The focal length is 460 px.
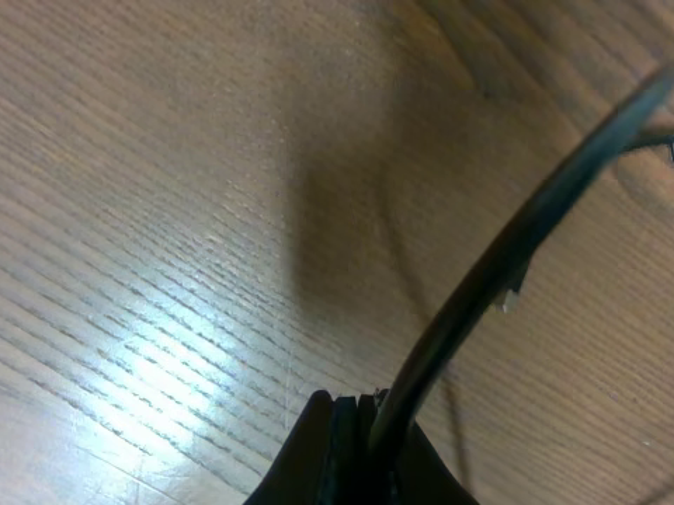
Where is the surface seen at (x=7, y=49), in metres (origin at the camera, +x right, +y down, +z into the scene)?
(-0.109, -0.067, 0.153)

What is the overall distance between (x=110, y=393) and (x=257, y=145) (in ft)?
0.344

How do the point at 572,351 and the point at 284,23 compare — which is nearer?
the point at 284,23

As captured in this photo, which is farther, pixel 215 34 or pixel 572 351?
pixel 572 351

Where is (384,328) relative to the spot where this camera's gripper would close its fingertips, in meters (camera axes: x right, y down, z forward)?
(0.016, -0.005, 0.079)

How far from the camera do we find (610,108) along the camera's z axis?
17.4 centimetres

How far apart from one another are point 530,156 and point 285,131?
0.093 m

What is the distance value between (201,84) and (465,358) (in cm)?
14.1

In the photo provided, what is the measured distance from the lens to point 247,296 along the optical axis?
169 mm

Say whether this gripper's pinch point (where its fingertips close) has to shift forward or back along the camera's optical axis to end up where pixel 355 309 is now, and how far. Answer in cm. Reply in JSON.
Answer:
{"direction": "forward", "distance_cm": 7.8}

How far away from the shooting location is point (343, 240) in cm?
17.0

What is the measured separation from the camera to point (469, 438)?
18.2cm

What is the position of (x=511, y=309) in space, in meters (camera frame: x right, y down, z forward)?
(0.069, 0.023, 0.178)

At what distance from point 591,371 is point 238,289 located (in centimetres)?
14.7

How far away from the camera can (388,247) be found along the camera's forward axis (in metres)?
0.172

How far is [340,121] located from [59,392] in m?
0.140

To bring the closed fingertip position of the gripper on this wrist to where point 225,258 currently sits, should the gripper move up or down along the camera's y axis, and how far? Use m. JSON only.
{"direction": "up", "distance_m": 0.032}

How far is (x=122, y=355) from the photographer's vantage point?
0.166 m

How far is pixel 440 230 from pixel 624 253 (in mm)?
78

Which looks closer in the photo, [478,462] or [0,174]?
[0,174]

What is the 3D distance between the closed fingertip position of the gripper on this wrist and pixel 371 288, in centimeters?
8.1

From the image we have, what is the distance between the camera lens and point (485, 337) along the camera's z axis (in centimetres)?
17.8

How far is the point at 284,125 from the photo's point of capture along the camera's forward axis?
16.4 cm

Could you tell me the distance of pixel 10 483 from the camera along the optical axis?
16.7 cm

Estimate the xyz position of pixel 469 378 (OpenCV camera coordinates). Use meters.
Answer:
(0.053, 0.050, 0.179)
